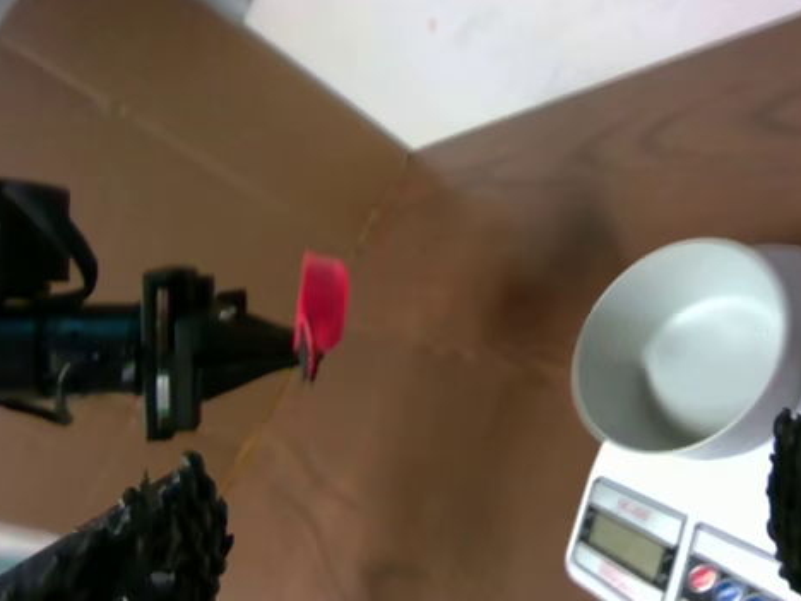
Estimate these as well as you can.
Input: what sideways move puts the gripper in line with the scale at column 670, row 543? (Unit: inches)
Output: 4.1 inches to the right.
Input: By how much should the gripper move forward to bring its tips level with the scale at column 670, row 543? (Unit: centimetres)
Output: 14.2 centimetres.
